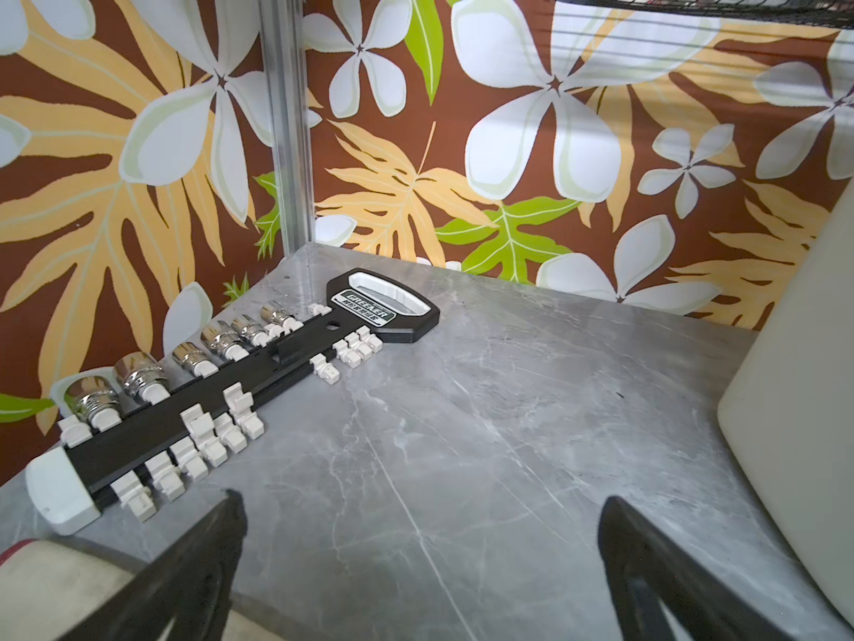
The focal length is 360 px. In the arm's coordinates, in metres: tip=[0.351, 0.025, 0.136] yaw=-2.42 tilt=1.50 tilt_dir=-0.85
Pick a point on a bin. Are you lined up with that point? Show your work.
Bin: pixel (823, 389)
Where the gripper would land if it went straight down: below the image
Gap right in the image ≈ 0.243 m
Gap up in the image ≈ 0.105 m
Image right, in the arm's axes = (cos(yaw), sin(yaw)) = (cos(-2.42), sin(-2.42)) = (-0.751, -0.661)
Image up, in the arm's axes = (-sin(yaw), cos(yaw)) = (0.661, -0.751)
Move = gap right × image right + gap up × image up = 0.243 × (-0.751, -0.661) + 0.105 × (0.661, -0.751) = (-0.113, -0.239) m
New position = tip + move = (0.351, 0.025) + (-0.113, -0.239) = (0.238, -0.214) m
Distance to move = √((-0.113)² + (-0.239)²) = 0.264 m
Lined up (within 0.02 m)? 0.264 ≥ 0.02, so no
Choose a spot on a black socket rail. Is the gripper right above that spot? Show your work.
Black socket rail: pixel (247, 381)
Where the gripper would land if it went straight down: below the image
Gap right in the image ≈ -0.123 m
Gap up in the image ≈ 0.157 m
Image right, in the arm's axes = (cos(yaw), sin(yaw)) = (cos(-2.42), sin(-2.42)) = (-0.751, -0.661)
Image up, in the arm's axes = (-sin(yaw), cos(yaw)) = (0.661, -0.751)
Move = gap right × image right + gap up × image up = -0.123 × (-0.751, -0.661) + 0.157 × (0.661, -0.751) = (0.196, -0.037) m
New position = tip + move = (0.351, 0.025) + (0.196, -0.037) = (0.547, -0.012) m
Distance to move = √(0.196² + (-0.037)²) = 0.199 m
Lined up (within 0.02 m)? 0.199 ≥ 0.02, so no
